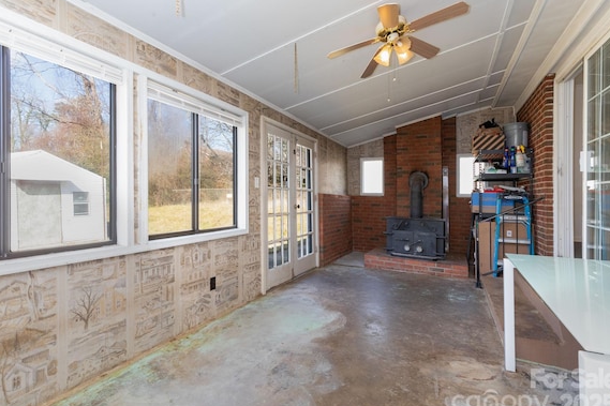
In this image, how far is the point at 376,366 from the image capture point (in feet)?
7.17

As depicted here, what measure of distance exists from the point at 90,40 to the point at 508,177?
16.3ft

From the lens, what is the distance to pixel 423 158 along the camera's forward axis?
5.86m

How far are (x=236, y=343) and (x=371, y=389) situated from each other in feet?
3.79

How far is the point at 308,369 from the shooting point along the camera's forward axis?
2.13 meters

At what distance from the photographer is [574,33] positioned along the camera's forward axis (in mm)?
2789

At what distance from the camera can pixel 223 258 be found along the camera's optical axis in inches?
123

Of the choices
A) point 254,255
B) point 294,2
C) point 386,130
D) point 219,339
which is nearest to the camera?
point 294,2

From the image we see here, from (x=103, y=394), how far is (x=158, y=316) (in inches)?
25.2

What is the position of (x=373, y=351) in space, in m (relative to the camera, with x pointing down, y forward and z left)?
(1.18, 2.40, -0.54)

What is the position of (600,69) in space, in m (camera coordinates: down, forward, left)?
(-1.15, 2.65, -2.54)

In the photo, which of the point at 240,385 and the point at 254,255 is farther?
the point at 254,255

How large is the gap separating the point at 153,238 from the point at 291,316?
60.7 inches

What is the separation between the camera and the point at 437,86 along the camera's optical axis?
422 cm

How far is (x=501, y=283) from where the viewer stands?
12.4 feet

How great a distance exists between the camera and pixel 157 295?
7.89 ft

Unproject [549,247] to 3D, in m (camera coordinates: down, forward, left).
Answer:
(0.54, 3.71, -2.94)

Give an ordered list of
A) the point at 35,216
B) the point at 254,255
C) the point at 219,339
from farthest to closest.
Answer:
the point at 254,255, the point at 219,339, the point at 35,216

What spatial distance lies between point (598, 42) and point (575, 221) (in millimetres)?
2378

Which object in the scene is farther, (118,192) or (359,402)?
(118,192)

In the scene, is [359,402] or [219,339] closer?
[359,402]

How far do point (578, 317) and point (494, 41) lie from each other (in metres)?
3.15

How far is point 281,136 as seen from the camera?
13.9 feet
